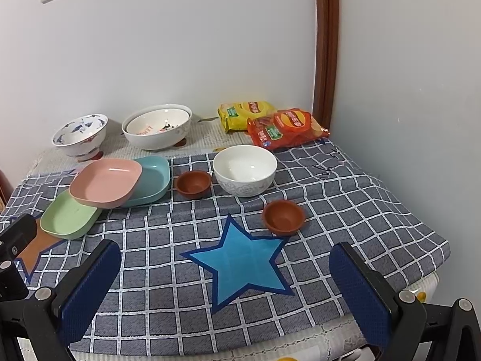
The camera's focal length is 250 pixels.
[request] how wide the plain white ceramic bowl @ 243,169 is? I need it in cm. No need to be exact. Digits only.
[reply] 12
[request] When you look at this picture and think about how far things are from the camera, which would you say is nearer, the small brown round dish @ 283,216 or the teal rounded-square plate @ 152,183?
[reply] small brown round dish
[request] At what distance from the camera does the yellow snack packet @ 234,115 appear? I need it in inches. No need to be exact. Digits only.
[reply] 26
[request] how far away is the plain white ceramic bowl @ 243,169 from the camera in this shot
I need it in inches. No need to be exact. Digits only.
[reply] 20
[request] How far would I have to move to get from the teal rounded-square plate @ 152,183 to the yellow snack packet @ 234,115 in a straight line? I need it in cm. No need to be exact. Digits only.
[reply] 29
